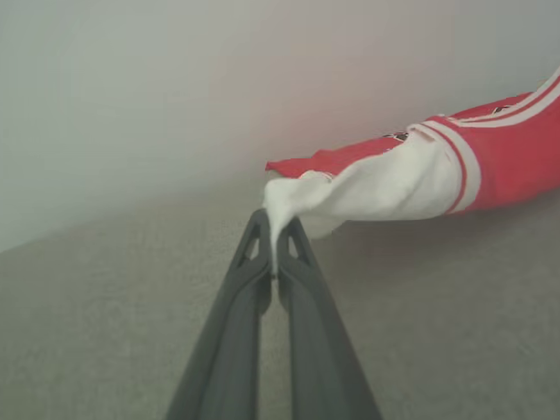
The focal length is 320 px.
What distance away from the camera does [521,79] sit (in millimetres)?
494

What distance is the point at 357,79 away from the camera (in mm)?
445

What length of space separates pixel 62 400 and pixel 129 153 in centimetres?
33.4

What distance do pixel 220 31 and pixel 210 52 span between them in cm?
2.8

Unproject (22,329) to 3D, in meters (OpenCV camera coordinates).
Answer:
(-0.197, 0.092, 0.243)

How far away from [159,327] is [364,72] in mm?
411

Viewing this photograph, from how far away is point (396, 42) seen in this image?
424 mm

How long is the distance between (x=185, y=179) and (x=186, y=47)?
0.629ft

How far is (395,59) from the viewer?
438 mm

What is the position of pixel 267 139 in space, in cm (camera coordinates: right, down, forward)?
(-1.9, -10.8, 47.5)

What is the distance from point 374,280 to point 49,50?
43.3 centimetres

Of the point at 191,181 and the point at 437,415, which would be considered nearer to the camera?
the point at 437,415

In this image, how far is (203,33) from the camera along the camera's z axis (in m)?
0.376

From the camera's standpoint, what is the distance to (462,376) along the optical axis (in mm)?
163

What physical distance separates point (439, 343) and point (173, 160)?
1.347ft

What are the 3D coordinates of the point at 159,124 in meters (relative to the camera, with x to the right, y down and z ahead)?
(-0.166, -0.119, 0.432)

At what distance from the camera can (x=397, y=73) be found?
0.451 metres

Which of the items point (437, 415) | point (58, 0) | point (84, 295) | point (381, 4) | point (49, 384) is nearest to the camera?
point (437, 415)

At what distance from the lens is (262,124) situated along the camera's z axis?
46.0cm

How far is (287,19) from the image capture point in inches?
15.08

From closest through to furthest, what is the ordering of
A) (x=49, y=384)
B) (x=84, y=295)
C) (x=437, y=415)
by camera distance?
(x=437, y=415) → (x=49, y=384) → (x=84, y=295)

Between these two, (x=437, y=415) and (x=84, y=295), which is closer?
(x=437, y=415)

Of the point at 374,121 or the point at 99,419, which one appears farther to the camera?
the point at 374,121
